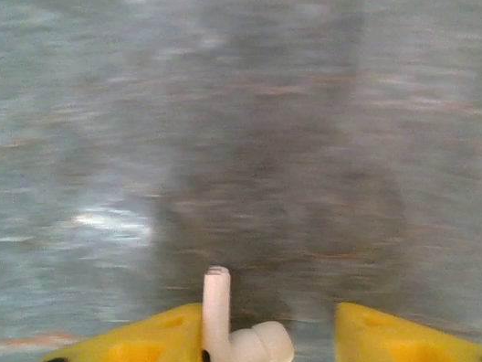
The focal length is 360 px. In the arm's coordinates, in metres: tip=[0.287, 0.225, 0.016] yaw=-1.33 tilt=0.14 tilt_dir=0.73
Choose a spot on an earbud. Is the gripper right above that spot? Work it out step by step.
Earbud: at (241, 359)
Going straight down, the gripper lands at: (273, 319)
Error right in the picture ≈ -0.007 m
Error up in the picture ≈ 0.000 m
Picture right, in the arm's axes = (cos(yaw), sin(yaw)) = (cos(-1.33), sin(-1.33)) = (0.238, -0.971)
Picture up, in the arm's axes = (-sin(yaw), cos(yaw)) = (0.971, 0.238)
Move = error right × picture right + error up × picture up = -0.007 × (0.238, -0.971) + 0.000 × (0.971, 0.238) = (-0.002, 0.007) m
Target = tip + move = (0.287, 0.225) + (-0.002, 0.007) = (0.285, 0.232) m
Length of the move = √((-0.002)² + 0.007²) = 0.007 m
Lined up (within 0.02 m)? 0.007 < 0.02, so yes
